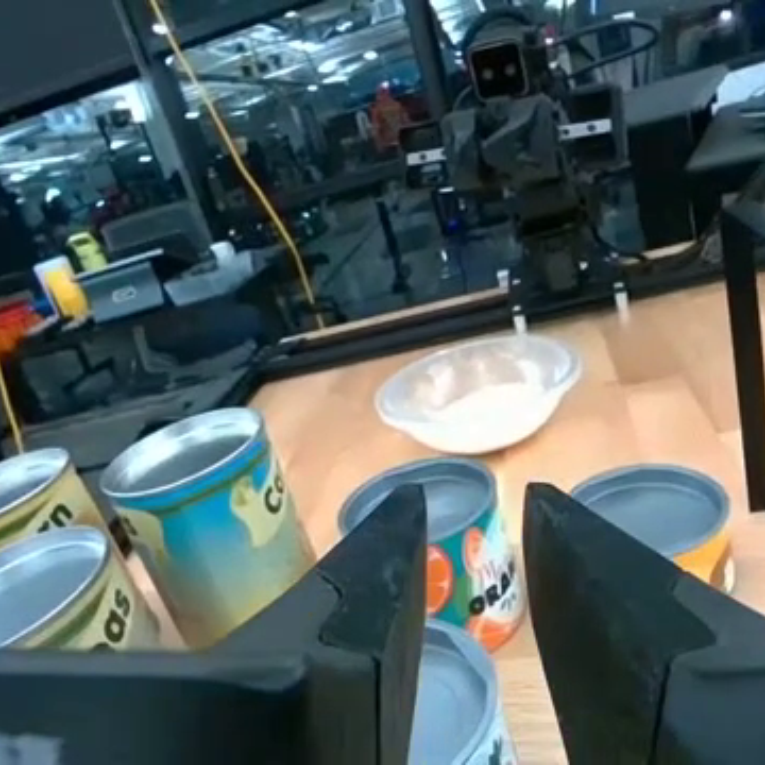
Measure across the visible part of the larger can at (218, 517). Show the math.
Physical span ≈ 5.7 cm
Edges: (156, 552), (284, 481)
Apparent span = √((284 - 156)² + (552 - 481)²) = 146 px
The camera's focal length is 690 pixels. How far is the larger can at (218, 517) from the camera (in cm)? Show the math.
Depth = focal length × physical span / apparent span = 690 × 5.7 / 146 = 26.9 cm
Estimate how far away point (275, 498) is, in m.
0.289
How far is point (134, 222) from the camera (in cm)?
232.9
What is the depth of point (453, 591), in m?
0.264
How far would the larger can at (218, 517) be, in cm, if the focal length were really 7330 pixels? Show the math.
Depth = focal length × physical span / apparent span = 7330 × 5.7 / 146 = 286.2 cm
